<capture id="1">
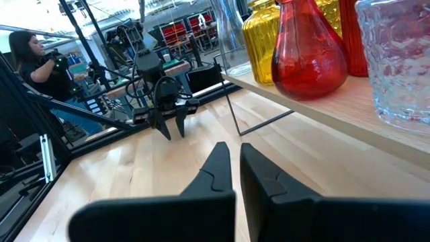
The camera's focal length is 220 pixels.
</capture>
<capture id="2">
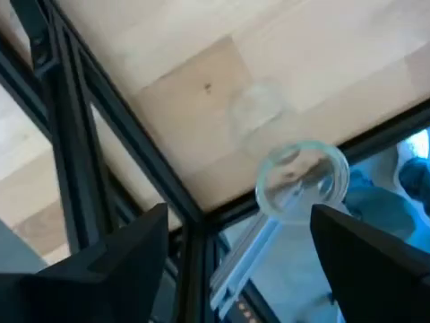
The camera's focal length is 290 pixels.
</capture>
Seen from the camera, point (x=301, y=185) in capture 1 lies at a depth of 7 cm.
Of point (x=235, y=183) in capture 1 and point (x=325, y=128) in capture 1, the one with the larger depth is point (x=325, y=128) in capture 1.
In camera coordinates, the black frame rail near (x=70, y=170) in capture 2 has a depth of 15 cm.
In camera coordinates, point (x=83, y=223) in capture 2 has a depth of 14 cm.
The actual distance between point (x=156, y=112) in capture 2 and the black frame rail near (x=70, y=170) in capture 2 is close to 13 cm.
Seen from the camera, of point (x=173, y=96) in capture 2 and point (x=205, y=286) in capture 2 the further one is point (x=173, y=96) in capture 2.
